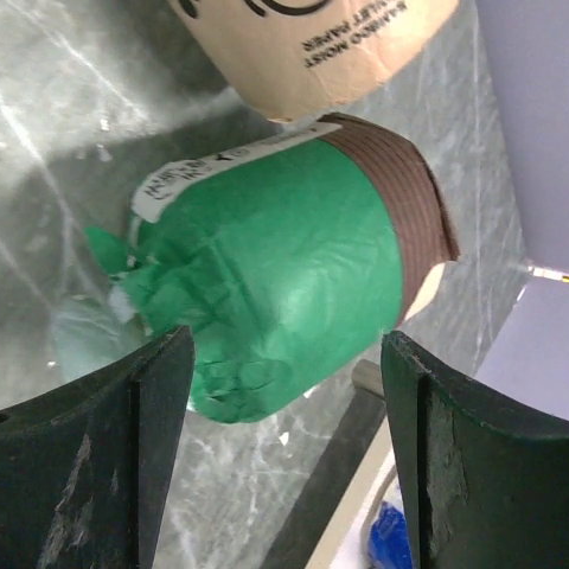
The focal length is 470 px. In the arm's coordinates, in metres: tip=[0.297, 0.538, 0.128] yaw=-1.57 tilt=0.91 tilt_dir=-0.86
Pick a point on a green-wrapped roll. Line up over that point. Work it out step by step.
Green-wrapped roll: pixel (291, 245)
Going straight down, the gripper lands at: (260, 316)
Gap right in the image ≈ 0.016 m
Gap up in the image ≈ 0.022 m
Image right, in the arm's axes = (cos(yaw), sin(yaw)) = (cos(-1.57), sin(-1.57)) = (0.001, -1.000)
Image up, in the arm's axes = (-sin(yaw), cos(yaw)) = (1.000, 0.001)
Move = gap right × image right + gap up × image up = 0.016 × (0.001, -1.000) + 0.022 × (1.000, 0.001) = (0.022, -0.016) m
New position = tip + move = (0.297, 0.538) + (0.022, -0.016) = (0.319, 0.522) m
Length of the move = √(0.022² + (-0.016)²) = 0.027 m
Lined up before moving (within 0.02 m)? 0.027 ≥ 0.02, so no
